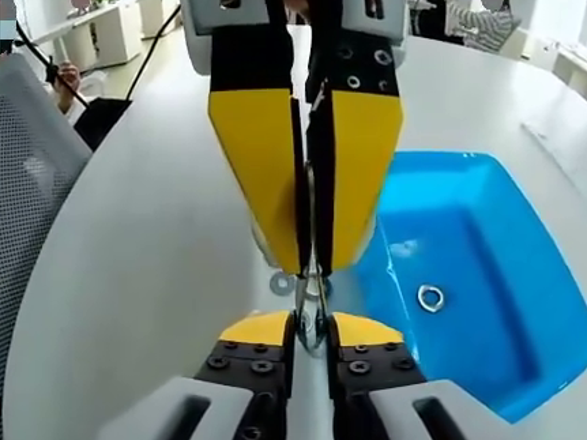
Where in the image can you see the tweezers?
(309, 322)

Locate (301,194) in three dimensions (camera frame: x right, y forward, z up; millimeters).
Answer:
(2, 70, 6)

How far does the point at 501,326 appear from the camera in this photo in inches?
5.59

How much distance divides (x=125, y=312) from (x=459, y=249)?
230 mm

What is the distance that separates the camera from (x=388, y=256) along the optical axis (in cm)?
12.3

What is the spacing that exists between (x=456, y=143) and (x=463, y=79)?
253mm

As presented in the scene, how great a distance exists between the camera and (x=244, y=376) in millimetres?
68

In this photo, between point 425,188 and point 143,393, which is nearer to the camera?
point 143,393

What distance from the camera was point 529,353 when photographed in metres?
0.12

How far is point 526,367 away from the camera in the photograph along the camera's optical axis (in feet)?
0.39

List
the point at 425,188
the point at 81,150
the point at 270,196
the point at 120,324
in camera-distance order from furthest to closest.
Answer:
the point at 81,150, the point at 425,188, the point at 120,324, the point at 270,196

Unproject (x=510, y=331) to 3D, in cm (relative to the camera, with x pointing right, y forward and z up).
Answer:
(13.7, 13.9, -7.9)

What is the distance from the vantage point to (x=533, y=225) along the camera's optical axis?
139 mm

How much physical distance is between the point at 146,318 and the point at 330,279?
0.12m

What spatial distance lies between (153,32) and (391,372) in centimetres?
440.5

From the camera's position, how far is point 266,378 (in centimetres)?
6.8

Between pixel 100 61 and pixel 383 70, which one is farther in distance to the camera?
pixel 100 61

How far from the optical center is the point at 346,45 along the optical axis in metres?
0.07
